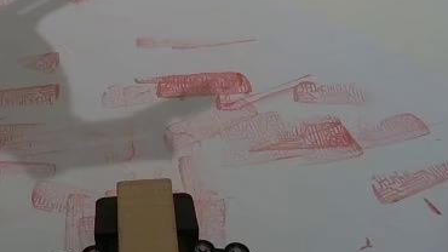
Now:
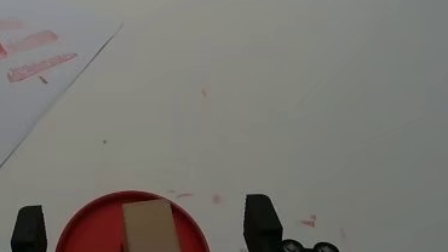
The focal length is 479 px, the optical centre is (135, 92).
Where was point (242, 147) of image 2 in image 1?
out of view
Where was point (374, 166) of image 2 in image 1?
out of view
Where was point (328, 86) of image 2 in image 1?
out of view
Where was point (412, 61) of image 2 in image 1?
out of view
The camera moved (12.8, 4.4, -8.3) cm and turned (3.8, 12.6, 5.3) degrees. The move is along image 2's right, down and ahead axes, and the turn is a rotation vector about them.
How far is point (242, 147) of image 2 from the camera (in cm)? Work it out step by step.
In image 1: out of view, so can't triangulate
Depth ≈ 24.8 cm
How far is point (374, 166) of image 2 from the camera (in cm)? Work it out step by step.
In image 1: out of view, so can't triangulate
Depth ≈ 24.0 cm
